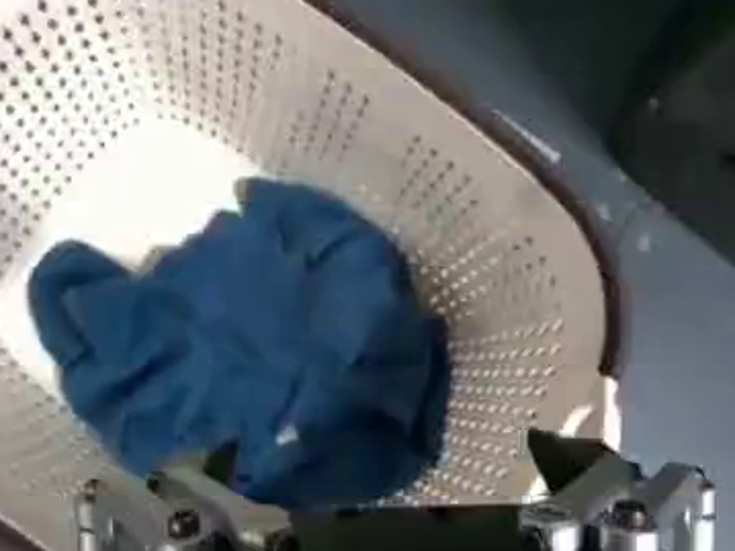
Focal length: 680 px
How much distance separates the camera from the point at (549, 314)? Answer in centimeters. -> 38.3 cm, roughly.
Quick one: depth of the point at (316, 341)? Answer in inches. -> That's 18.1 in.
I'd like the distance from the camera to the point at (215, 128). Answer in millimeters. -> It's 484 mm away.
